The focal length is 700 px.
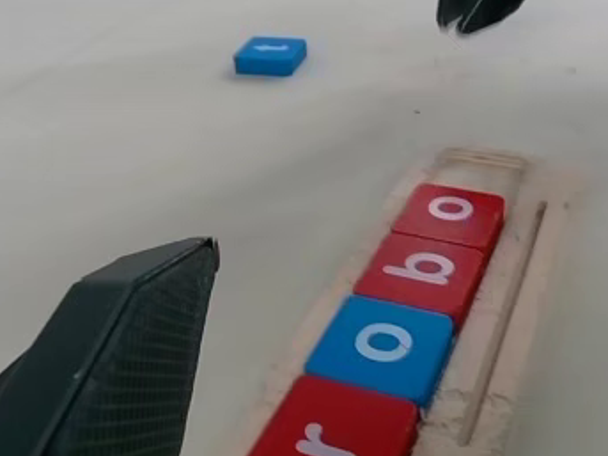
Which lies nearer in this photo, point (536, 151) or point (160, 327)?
point (160, 327)

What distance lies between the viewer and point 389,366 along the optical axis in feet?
0.604

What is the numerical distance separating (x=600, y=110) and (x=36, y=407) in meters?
0.314

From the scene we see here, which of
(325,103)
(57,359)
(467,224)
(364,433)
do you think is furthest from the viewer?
(325,103)

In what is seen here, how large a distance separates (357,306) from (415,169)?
0.101m

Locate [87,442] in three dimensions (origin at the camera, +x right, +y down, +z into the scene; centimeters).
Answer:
(-1.9, 1.9, 6.6)

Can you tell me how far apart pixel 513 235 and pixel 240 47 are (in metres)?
0.243

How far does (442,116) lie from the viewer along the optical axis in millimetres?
327

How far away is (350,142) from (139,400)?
0.807 feet

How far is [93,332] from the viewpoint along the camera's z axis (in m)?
0.072

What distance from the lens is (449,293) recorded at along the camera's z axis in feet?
0.670

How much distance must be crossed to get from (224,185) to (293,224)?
4.3 cm

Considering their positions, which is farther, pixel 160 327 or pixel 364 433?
pixel 364 433

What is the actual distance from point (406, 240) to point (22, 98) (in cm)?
24.9

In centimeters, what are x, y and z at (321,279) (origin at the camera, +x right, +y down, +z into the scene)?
(0.6, 1.7, 23.6)

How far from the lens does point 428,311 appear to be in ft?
0.651

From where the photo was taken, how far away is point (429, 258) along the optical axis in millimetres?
219

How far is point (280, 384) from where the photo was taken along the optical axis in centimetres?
19.6

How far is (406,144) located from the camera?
30.9cm

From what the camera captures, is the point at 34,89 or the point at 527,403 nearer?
the point at 527,403

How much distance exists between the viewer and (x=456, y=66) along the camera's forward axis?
377mm

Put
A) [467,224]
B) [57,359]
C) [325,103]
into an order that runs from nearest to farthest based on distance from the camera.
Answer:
[57,359] < [467,224] < [325,103]

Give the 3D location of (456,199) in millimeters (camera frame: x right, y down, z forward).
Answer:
(54, -10, 245)
